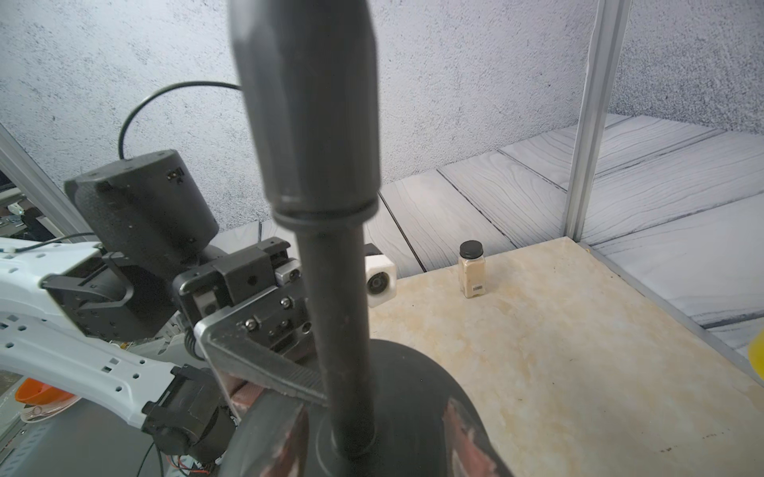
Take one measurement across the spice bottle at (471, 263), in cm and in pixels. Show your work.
True span ~ 11.2 cm
Edges: (471, 240), (472, 297)
Apparent span = sqrt((472 - 471)**2 + (297 - 240)**2) = 57 px
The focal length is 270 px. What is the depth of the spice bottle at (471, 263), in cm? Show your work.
Distance from the camera = focal length * true span / apparent span = 270 * 11.2 / 57 = 53.1 cm
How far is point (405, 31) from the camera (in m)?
0.42
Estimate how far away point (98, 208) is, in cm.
15.2
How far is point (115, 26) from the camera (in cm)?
38.9
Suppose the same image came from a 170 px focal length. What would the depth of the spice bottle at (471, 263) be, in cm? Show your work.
Distance from the camera = focal length * true span / apparent span = 170 * 11.2 / 57 = 33.4 cm
